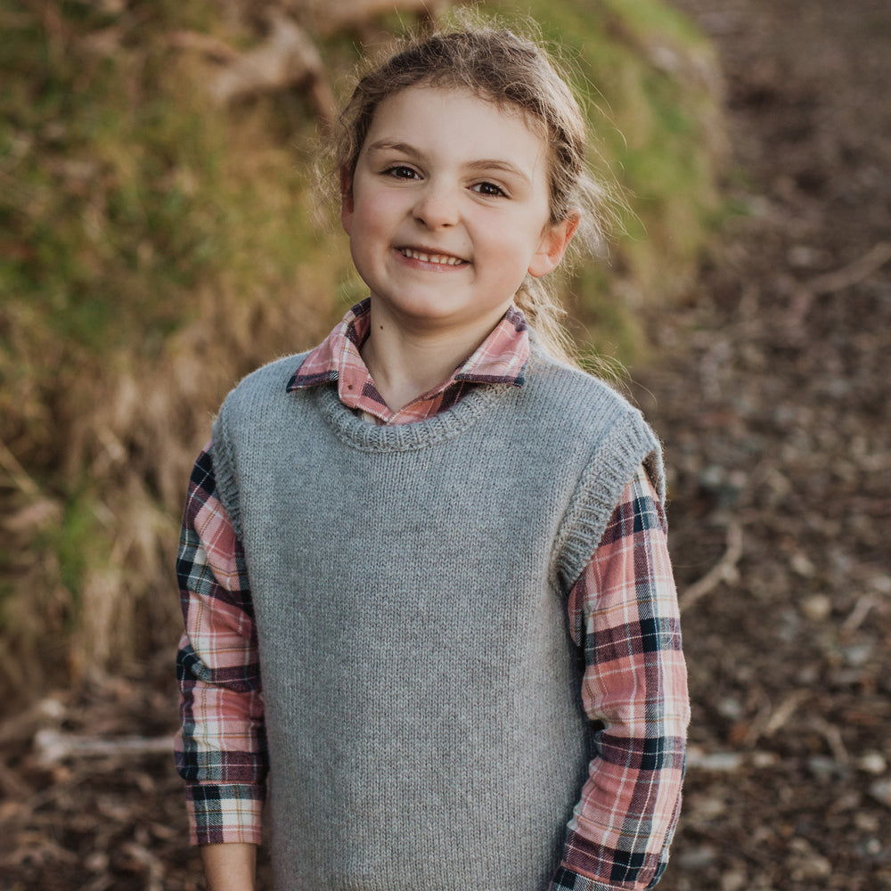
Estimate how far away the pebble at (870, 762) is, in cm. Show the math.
Opposite edges: (857, 763), (886, 763)
Real size ≈ 7.9 cm
Apparent size = 886 - 857 = 29 px
Focal length ≈ 970 px
Depth = focal length * real size / apparent size = 970 * 7.9 / 29 = 264.2 cm
